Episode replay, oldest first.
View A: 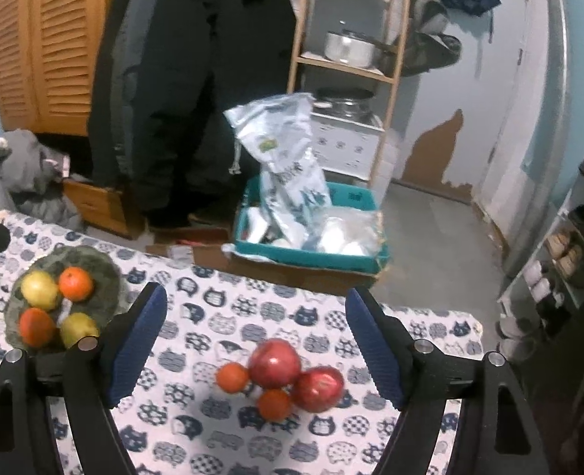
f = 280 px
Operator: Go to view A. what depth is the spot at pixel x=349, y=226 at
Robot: Approximately 63.5 cm.
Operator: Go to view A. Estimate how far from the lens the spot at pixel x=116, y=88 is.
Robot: Approximately 50.2 cm.
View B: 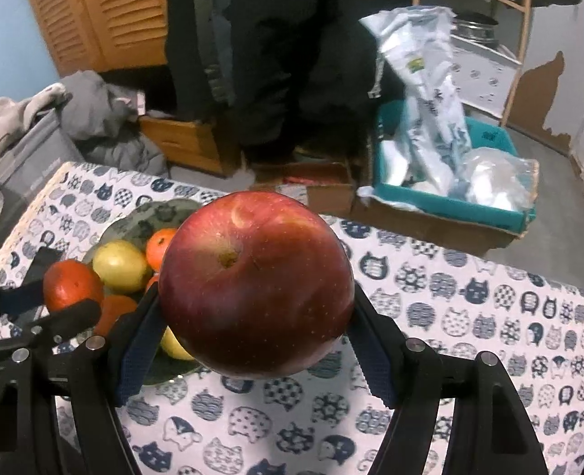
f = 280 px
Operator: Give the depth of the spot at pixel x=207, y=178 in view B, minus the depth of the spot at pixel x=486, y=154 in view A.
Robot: -51.9 cm.
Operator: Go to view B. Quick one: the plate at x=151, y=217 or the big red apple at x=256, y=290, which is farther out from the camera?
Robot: The plate.
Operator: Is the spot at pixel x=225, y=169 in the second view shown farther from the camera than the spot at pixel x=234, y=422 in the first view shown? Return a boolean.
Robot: True
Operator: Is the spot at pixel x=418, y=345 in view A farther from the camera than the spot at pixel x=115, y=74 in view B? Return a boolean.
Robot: False
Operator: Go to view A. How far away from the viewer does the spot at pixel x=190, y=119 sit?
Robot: Approximately 58.1 cm.
